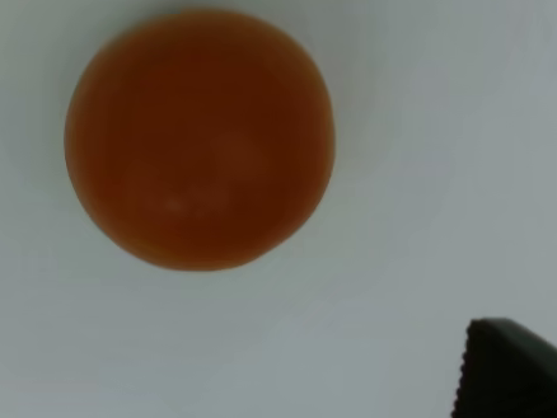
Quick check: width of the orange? Around 6.8 centimetres across.
